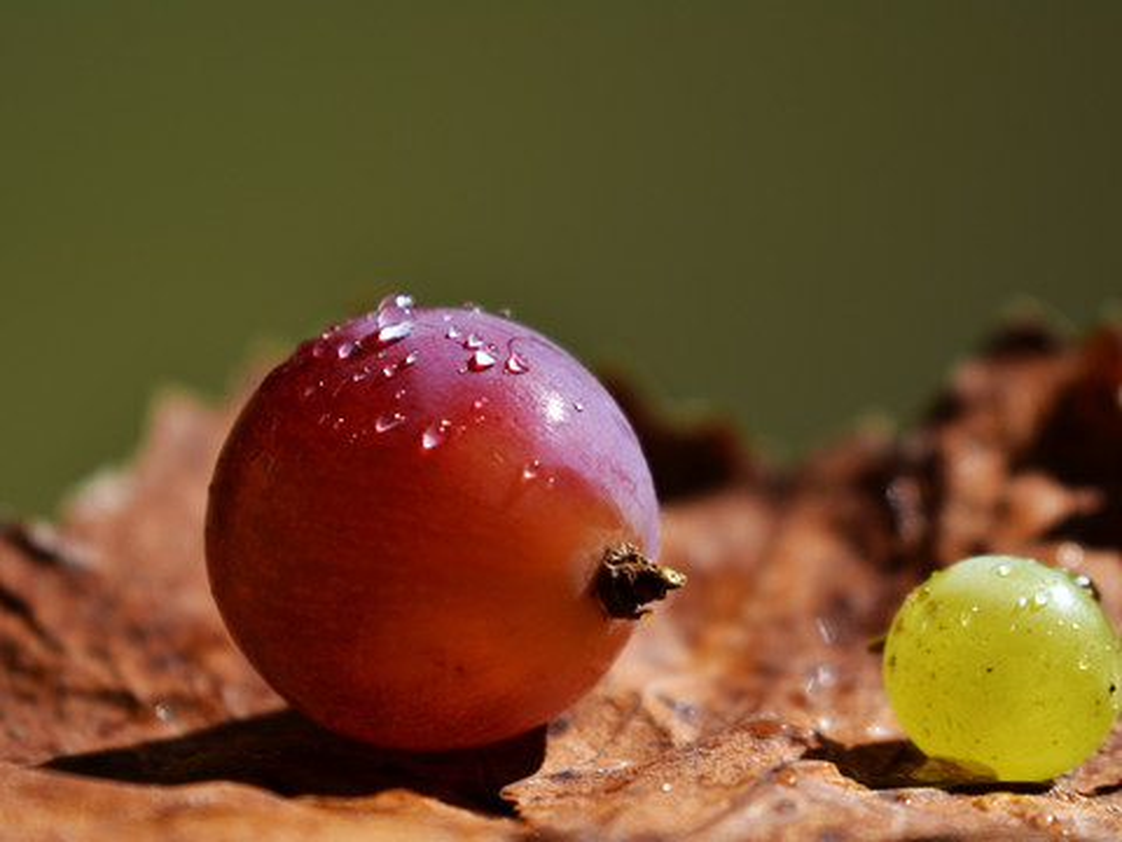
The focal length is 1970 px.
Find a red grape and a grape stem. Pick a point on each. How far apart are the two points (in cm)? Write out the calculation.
Red grape: at (431, 527), depth ~ 7.8 cm
Grape stem: at (632, 581), depth ~ 7.9 cm
Gap across the image ~ 0.8 cm
Depth gap = 7.9 - 7.8 = 0.1 cm
Total distance = sqrt(gap across the image**2 + depth gap**2) = sqrt(0.8**2 + 0.1**2) = 0.8 cm
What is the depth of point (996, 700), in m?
0.08
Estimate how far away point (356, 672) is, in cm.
7.9
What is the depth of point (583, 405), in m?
0.08
